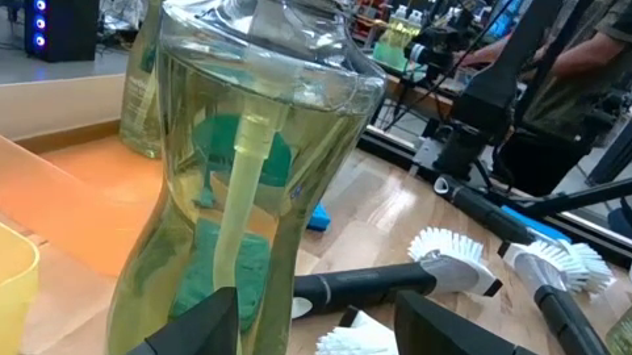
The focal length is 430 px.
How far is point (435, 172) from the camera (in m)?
0.709
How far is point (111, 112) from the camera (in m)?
0.476
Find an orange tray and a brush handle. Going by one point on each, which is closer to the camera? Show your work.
Orange tray: pixel (42, 186), depth ≈ 28.7 cm
Brush handle: pixel (364, 287), depth ≈ 34.1 cm
Compare the depths: 28.7 < 34.1
Closer: orange tray
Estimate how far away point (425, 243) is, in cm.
47.6
